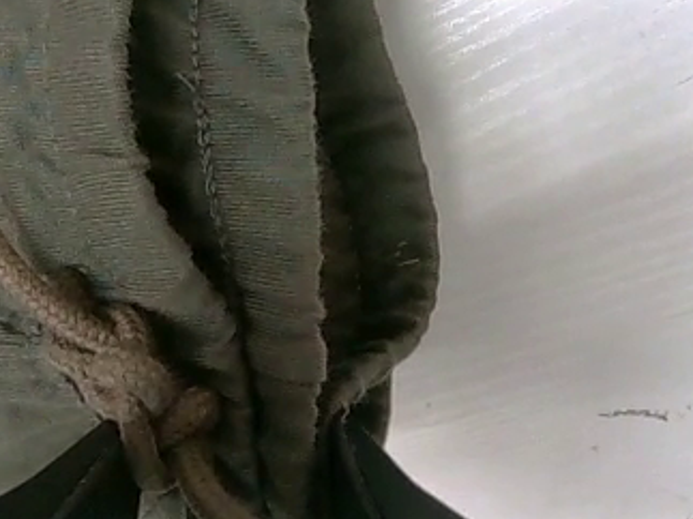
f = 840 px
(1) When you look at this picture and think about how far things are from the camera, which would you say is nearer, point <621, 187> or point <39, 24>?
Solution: Weighing point <621, 187> against point <39, 24> for camera distance, the nearer is point <39, 24>.
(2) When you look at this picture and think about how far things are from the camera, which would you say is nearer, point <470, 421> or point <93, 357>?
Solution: Weighing point <470, 421> against point <93, 357> for camera distance, the nearer is point <93, 357>.
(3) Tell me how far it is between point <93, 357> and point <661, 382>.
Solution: The distance of point <93, 357> from point <661, 382> is about 132 mm.
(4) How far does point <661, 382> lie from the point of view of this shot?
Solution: From where the picture was taken, point <661, 382> is about 195 mm away.
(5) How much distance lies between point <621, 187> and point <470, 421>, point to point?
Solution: A string stretched from point <621, 187> to point <470, 421> would measure 67 mm.
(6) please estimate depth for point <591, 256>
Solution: The estimated depth of point <591, 256> from the camera is 185 mm.
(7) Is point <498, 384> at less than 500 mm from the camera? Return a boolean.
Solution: True
